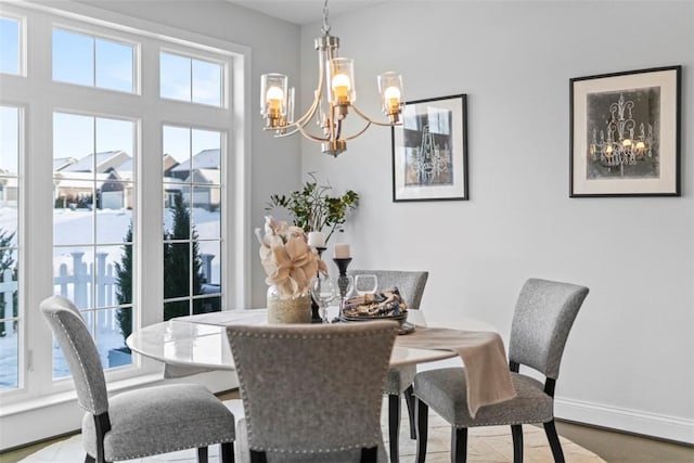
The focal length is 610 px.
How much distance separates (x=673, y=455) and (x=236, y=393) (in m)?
2.73

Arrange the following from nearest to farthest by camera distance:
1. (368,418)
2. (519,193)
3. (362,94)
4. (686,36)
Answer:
1. (368,418)
2. (686,36)
3. (519,193)
4. (362,94)

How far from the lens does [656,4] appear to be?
3279mm

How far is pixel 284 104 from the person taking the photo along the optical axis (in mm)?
2525

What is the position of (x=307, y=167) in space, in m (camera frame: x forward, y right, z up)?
(4.93, -0.32, 0.51)

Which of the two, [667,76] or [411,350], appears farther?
[667,76]

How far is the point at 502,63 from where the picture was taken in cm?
385

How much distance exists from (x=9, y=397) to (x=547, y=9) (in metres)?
3.77

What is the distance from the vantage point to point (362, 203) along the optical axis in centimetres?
459

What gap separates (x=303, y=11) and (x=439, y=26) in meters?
1.08

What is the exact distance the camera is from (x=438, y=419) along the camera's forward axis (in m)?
3.70

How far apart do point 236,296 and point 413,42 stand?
223cm

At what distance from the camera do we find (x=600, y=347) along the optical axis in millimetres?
3527

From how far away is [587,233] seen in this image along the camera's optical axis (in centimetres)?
355

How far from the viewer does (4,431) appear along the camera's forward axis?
318cm

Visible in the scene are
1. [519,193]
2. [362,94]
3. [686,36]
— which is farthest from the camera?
[362,94]

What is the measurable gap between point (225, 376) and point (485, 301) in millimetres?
1875

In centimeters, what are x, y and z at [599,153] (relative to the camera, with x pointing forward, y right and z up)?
(348, 143, 44)

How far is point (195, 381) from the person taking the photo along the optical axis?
13.5 ft

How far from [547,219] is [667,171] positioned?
0.71m

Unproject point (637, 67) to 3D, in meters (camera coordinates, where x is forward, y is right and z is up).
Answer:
(3.36, 1.59, 0.90)

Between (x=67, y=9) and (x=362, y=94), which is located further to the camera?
(x=362, y=94)

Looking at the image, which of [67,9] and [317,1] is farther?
[317,1]
